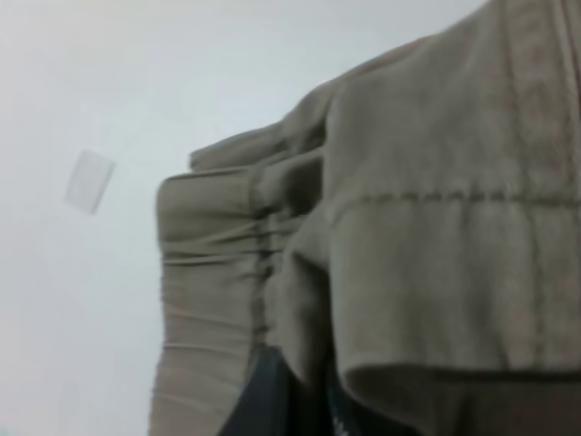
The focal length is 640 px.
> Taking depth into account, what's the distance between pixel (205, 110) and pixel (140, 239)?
approx 2.5 in
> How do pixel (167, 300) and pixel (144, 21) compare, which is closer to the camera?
It looks like pixel (167, 300) is nearer.
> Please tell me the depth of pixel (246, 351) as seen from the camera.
Somewhere near 8.5 in.
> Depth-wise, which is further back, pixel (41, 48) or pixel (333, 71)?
It's pixel (41, 48).
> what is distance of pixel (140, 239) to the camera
Close to 11.2 in.
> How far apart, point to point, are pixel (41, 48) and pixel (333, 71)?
~6.2 in
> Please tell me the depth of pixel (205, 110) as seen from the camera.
About 10.8 in from the camera.
